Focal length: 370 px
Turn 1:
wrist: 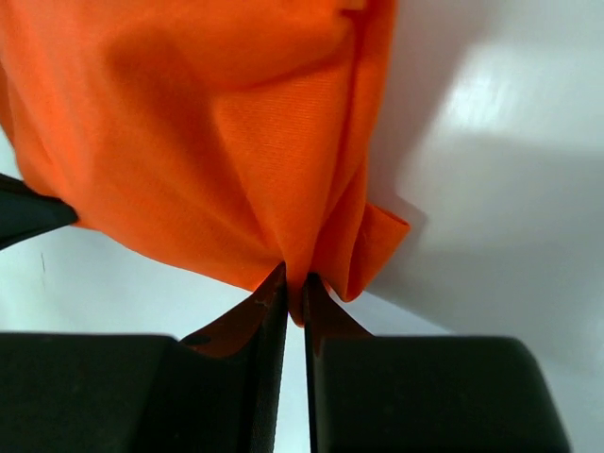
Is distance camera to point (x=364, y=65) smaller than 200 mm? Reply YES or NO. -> YES
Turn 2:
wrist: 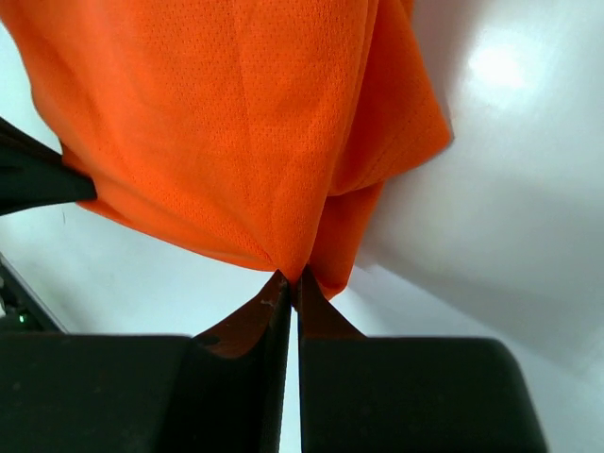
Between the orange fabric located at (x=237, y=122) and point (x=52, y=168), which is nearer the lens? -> The orange fabric located at (x=237, y=122)
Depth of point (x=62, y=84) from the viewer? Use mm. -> Around 174 mm
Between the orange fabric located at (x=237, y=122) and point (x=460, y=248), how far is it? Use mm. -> Around 92 mm
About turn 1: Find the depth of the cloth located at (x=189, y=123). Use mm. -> Around 132 mm
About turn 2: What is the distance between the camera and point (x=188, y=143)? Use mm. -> Around 139 mm
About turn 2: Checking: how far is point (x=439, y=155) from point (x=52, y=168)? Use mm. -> Around 195 mm
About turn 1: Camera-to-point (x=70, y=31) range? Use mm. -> Around 134 mm
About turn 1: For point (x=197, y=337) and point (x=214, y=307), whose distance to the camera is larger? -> Point (x=214, y=307)
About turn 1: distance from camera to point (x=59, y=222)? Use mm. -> Around 201 mm
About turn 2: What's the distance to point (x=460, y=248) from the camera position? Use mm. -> Around 137 mm
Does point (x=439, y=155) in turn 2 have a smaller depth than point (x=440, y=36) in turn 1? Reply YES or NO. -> NO
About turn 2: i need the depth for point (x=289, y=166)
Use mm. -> Around 118 mm
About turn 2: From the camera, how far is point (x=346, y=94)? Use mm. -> Around 104 mm
